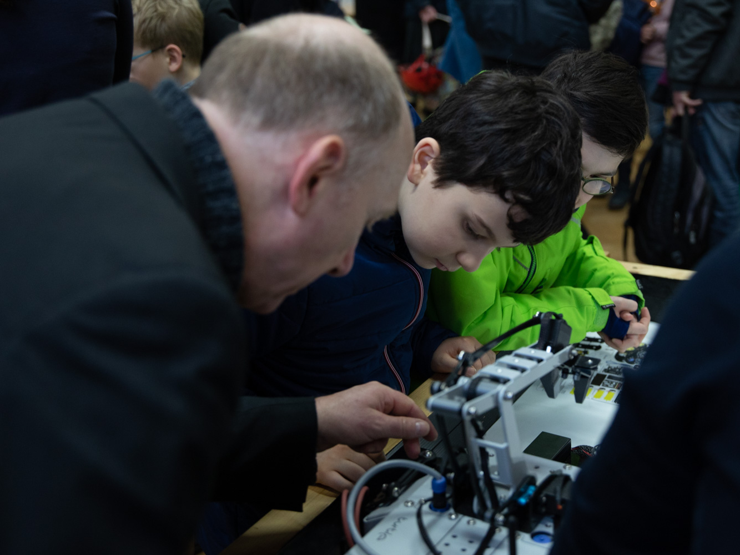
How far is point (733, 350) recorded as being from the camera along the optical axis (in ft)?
1.75

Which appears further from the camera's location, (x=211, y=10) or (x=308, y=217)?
(x=211, y=10)

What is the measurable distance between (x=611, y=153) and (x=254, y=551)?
114 cm

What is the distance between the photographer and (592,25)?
355cm

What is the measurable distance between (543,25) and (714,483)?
9.20ft

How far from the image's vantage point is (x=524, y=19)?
3040 millimetres

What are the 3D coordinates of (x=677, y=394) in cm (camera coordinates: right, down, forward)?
(24, 9, 56)

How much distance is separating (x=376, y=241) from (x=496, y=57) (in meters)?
2.17

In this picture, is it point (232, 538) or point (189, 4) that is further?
point (189, 4)

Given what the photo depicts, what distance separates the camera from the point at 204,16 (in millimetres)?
2753

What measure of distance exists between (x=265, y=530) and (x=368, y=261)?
486 millimetres

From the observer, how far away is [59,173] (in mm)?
570

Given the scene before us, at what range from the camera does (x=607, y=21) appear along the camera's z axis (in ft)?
12.9

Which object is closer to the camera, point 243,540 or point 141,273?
point 141,273

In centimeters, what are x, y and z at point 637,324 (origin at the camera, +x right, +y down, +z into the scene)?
(61, 11, 163)

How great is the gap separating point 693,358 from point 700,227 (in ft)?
9.32

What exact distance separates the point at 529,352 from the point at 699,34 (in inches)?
102

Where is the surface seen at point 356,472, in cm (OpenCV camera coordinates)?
(-2, 31, 112)

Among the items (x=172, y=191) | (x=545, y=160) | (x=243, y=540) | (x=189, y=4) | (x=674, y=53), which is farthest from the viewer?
(x=674, y=53)

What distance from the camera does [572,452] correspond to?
4.00 ft

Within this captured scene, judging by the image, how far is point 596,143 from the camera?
160 centimetres

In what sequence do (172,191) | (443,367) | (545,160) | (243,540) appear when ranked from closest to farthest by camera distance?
(172,191), (243,540), (545,160), (443,367)

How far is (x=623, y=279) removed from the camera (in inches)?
70.8
